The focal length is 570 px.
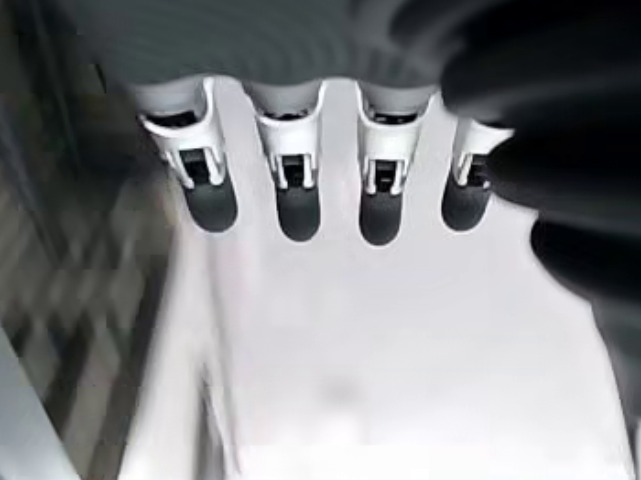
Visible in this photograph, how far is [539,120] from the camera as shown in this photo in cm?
6.1

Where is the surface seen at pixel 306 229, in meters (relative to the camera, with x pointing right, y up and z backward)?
(-0.004, 0.003, -0.200)

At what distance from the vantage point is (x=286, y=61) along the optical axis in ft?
0.271

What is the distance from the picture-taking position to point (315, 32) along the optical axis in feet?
0.248

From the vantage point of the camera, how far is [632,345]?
0.065 meters

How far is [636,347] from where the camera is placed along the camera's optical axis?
0.210 ft

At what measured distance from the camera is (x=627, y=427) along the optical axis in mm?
76

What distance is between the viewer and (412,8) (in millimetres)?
63

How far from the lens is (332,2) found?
0.230 feet

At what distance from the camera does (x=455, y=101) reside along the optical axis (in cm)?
6.8

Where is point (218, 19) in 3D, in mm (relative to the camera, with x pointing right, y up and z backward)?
(-12, 26, -78)

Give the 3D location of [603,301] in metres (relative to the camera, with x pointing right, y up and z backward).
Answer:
(0.033, -0.007, -0.064)

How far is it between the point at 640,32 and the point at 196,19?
0.052 metres
